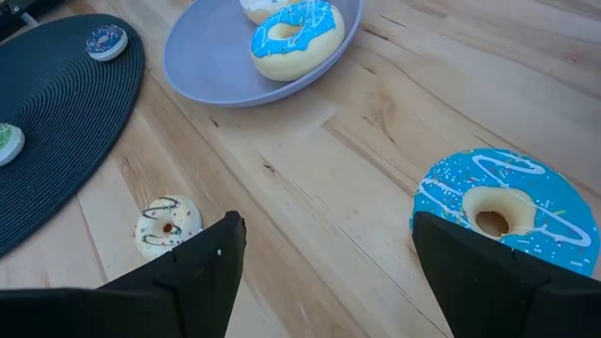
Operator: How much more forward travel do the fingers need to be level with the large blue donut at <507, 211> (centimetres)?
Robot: Approx. 5 centimetres.
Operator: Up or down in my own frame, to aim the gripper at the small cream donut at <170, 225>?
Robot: Move the gripper down.
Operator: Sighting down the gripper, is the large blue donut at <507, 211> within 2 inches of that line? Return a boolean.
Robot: false
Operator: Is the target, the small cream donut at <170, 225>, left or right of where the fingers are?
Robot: Left.
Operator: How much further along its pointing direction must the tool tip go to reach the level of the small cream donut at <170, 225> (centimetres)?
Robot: Around 9 centimetres forward.
